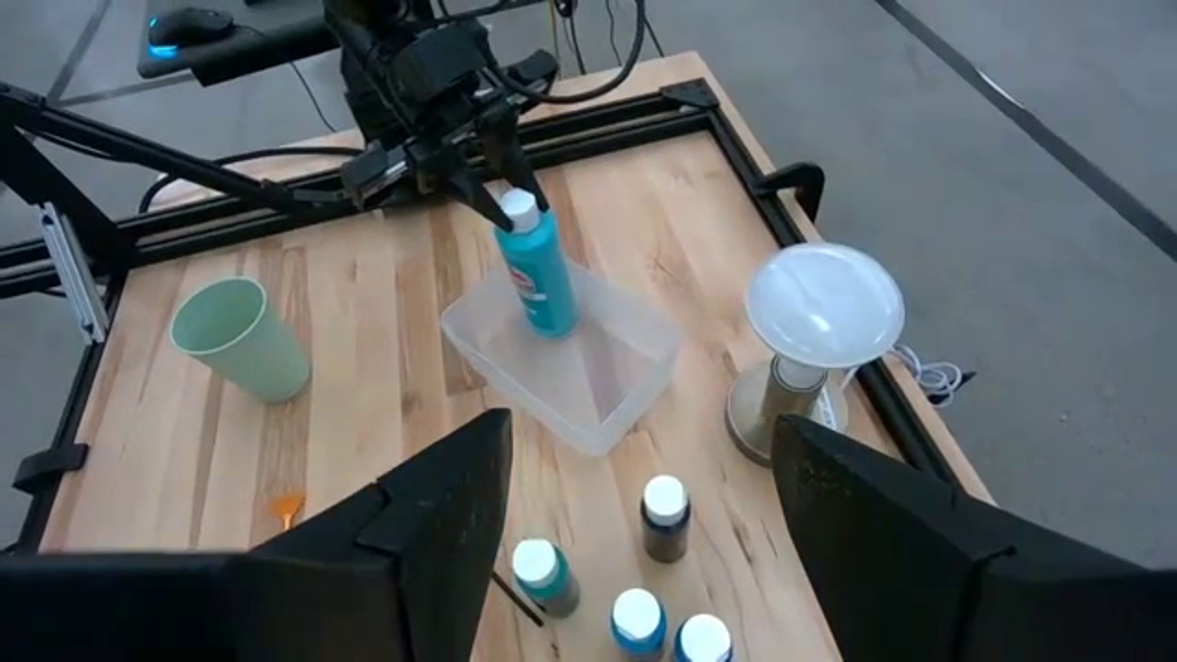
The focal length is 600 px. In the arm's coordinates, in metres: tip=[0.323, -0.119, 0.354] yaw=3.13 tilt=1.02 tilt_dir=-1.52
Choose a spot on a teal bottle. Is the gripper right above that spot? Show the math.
Teal bottle: at (534, 273)
Spot straight below the gripper: below the image
Offset right in the image ~ -0.082 m
Offset up in the image ~ 0.282 m
Image right, in the arm's axes = (cos(yaw), sin(yaw)) = (cos(3.13), sin(3.13)) = (-1.000, 0.012)
Image up, in the arm's axes = (-sin(yaw), cos(yaw)) = (-0.012, -1.000)
Move = offset right * image right + offset up * image up = -0.082 * (-1.000, 0.012) + 0.282 * (-0.012, -1.000) = (0.079, -0.283) m
Target = tip + move = (0.323, -0.119) + (0.079, -0.283) = (0.402, -0.402) m
Distance to move = sqrt(0.079**2 + (-0.283)**2) = 0.294 m
Lined up (within 0.02 m)? 0.294 >= 0.02, so no
